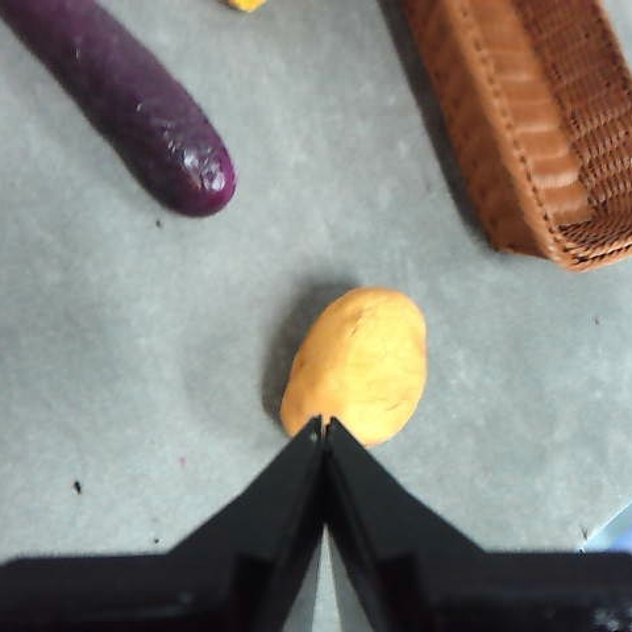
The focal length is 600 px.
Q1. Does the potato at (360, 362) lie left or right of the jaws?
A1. Right.

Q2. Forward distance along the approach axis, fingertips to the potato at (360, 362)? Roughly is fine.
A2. Roughly 12 cm ahead of the tips.

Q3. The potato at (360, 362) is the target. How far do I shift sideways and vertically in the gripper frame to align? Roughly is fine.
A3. Shift 2 cm right and 4 cm down.

